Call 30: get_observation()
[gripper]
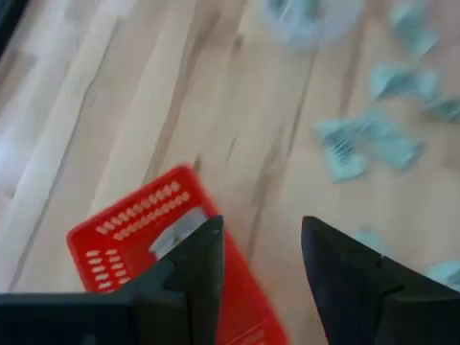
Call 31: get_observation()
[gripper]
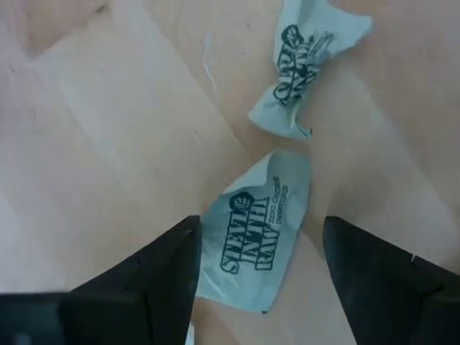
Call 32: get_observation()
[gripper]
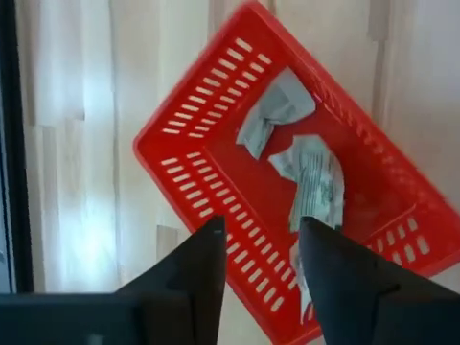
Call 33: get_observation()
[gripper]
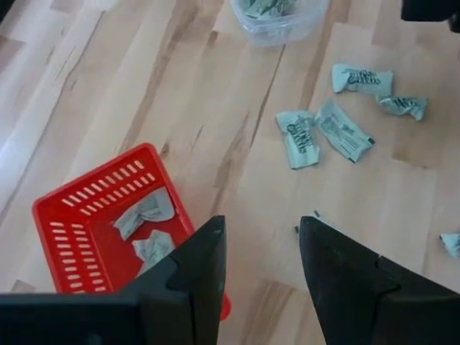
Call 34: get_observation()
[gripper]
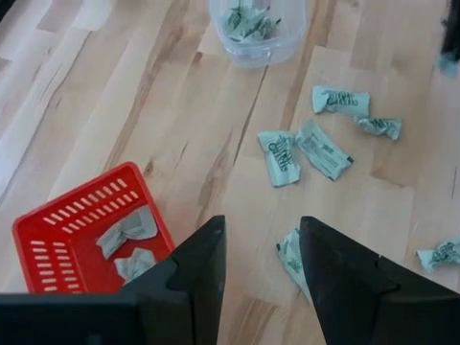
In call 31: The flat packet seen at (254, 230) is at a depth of 10.7 centimetres.
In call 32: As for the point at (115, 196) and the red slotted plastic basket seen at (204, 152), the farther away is the point at (115, 196).
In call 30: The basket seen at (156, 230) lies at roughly 28.8 centimetres from the camera.
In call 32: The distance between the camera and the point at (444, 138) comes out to 16.8 centimetres.
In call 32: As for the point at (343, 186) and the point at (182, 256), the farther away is the point at (343, 186).
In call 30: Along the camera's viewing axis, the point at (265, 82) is 31.8 centimetres out.
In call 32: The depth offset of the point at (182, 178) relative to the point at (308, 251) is 11.1 centimetres.
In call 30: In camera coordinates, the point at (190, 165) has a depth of 30.5 centimetres.
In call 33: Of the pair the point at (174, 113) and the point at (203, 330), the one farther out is the point at (174, 113).
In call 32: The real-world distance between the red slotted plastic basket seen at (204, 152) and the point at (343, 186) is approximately 10.1 centimetres.
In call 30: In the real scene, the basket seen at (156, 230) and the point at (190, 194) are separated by 4.8 centimetres, point to point.
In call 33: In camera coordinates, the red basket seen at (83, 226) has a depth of 29.8 centimetres.
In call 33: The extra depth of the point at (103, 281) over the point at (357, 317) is 21.4 centimetres.
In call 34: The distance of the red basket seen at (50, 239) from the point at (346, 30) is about 38.5 centimetres.
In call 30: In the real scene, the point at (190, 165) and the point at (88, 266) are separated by 12.5 centimetres, point to point.
